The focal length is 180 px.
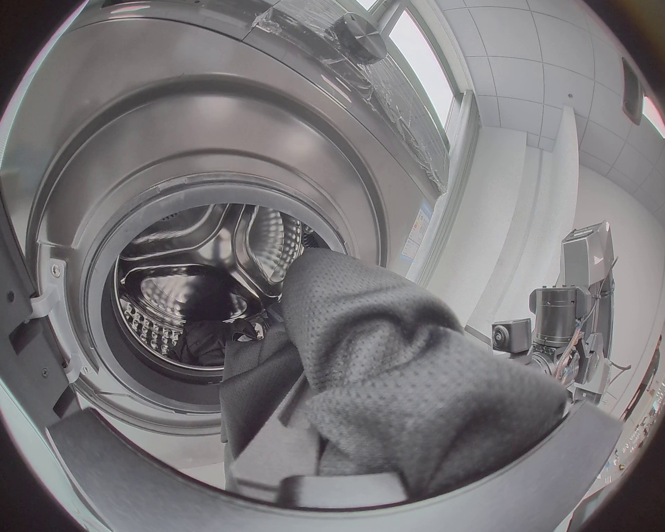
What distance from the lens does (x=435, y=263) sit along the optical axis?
204.5 cm

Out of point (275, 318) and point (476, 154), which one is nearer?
point (275, 318)

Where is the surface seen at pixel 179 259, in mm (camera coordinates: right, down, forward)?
(-344, -12, 330)

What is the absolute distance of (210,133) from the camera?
0.091 metres

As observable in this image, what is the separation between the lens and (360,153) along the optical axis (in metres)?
0.162

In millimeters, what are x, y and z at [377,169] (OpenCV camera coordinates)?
(51, -107, 184)

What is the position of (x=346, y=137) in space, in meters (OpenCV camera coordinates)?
(0.014, -0.119, 0.146)

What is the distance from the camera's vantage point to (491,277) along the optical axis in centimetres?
173.8

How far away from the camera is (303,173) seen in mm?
149

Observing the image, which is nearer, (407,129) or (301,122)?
(301,122)

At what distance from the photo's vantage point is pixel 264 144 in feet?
0.388

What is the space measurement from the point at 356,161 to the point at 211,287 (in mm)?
449

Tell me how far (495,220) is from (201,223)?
8.373ft

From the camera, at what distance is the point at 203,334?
0.341 meters

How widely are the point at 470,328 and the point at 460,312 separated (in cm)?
34.3

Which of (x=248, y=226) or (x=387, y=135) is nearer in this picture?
(x=387, y=135)

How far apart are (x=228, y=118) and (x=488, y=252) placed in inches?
95.98

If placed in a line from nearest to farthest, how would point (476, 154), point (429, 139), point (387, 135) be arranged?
1. point (387, 135)
2. point (429, 139)
3. point (476, 154)

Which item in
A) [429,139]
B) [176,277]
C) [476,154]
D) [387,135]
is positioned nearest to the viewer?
[387,135]

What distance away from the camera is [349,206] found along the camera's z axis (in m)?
0.196

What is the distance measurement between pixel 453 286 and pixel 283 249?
7.133ft

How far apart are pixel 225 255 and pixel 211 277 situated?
0.239 ft

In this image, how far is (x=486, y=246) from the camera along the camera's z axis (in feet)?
5.492
